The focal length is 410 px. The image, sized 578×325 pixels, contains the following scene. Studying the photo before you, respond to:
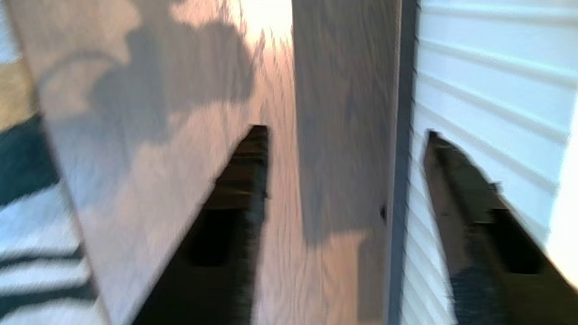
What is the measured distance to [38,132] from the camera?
0.529 meters

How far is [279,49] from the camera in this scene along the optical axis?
530 mm

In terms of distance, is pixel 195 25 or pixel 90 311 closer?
pixel 195 25

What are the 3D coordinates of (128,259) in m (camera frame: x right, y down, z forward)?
(-0.234, 0.142, 0.610)

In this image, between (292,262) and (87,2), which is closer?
(87,2)

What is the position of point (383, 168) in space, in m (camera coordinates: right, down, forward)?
(0.142, 0.009, 0.610)

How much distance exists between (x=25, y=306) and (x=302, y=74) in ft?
1.707

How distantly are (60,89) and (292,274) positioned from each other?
417 mm

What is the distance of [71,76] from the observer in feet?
1.679

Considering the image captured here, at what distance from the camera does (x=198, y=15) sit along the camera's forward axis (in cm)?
50.4

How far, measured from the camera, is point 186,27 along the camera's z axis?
0.507 m

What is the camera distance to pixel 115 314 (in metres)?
0.638

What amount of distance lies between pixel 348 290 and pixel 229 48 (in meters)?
0.430

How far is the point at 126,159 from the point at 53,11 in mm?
193

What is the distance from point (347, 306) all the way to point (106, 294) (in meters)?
0.383

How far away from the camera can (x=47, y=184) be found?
1.812ft

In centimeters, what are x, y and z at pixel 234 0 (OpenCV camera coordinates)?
(-6.6, -19.7, 50.2)

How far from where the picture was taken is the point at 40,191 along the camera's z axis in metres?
0.554

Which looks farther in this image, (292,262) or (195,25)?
(292,262)

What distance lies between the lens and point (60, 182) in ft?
1.820

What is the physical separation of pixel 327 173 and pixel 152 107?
0.842 ft
